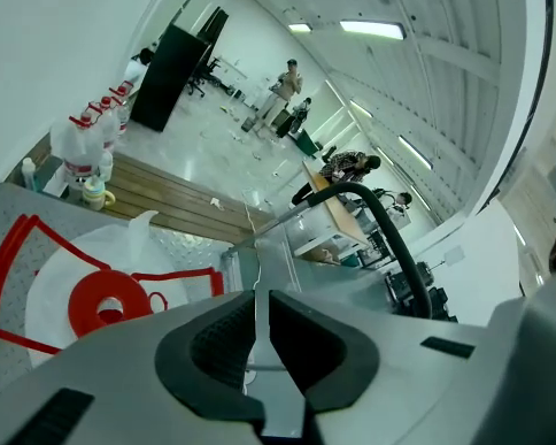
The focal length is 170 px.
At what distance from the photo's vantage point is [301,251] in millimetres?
1774

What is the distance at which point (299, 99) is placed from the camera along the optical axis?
4887mm

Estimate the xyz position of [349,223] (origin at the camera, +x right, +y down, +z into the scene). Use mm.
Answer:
(832, 20, 1963)

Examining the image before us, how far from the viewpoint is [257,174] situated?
2657 mm

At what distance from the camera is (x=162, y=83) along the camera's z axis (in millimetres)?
1119

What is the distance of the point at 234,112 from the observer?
3715 mm

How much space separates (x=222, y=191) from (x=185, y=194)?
1.865 ft

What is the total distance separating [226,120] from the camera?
304.6cm

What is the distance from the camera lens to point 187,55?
1006 mm

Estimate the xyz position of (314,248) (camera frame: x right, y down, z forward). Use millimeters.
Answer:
(444, 326, 2122)

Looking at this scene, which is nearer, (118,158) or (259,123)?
(118,158)

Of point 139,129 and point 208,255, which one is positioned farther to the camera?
point 139,129

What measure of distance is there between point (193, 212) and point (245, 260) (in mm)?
540

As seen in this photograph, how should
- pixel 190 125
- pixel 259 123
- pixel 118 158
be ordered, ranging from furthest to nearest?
1. pixel 259 123
2. pixel 190 125
3. pixel 118 158

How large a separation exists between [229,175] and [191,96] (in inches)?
84.12

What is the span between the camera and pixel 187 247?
682mm

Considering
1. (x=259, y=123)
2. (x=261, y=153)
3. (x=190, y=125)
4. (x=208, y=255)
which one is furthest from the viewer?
(x=259, y=123)

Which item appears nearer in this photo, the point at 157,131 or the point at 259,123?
the point at 157,131

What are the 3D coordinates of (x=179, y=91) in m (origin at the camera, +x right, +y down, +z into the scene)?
(-0.926, -1.265, 1.242)

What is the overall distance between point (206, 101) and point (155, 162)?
2.506 m

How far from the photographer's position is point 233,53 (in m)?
3.342

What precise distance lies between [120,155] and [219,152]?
4.592 feet

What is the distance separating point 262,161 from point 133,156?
2.246 meters
